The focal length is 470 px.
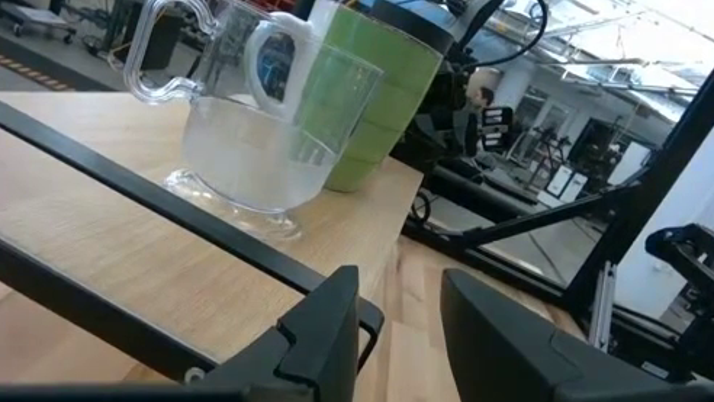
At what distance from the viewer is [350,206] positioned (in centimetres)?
32.1

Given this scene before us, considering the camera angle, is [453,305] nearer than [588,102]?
Yes

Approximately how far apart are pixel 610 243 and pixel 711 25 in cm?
434.1

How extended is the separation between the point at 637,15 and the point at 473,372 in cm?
489.5

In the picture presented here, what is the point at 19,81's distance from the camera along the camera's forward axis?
223.4 cm

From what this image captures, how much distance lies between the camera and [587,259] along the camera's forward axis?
0.753 metres

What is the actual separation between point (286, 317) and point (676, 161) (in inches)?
30.77

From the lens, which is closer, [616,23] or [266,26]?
[266,26]

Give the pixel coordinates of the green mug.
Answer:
(369, 90)

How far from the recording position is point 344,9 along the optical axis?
265 mm

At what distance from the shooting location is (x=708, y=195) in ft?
10.941

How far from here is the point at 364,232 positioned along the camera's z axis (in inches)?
11.32

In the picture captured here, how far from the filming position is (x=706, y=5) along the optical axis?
3.861 m

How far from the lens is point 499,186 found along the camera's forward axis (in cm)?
77.3

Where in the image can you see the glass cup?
(254,113)

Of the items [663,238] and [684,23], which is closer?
[663,238]

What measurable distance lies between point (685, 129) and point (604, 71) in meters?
4.065

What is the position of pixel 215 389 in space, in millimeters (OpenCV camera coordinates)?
(-11, 14, 35)

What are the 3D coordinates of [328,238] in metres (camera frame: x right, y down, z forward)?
(-0.015, 0.020, 0.255)
